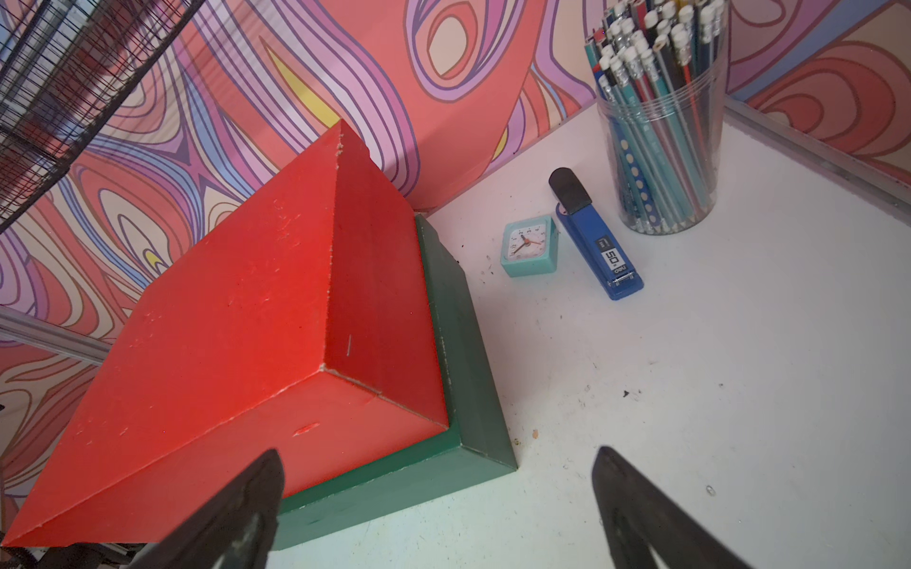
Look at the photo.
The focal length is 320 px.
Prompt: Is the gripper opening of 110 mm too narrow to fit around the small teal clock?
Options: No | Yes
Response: No

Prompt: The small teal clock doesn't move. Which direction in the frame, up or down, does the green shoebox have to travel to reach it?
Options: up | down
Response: up

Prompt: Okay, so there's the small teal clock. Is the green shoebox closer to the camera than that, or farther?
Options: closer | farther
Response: closer

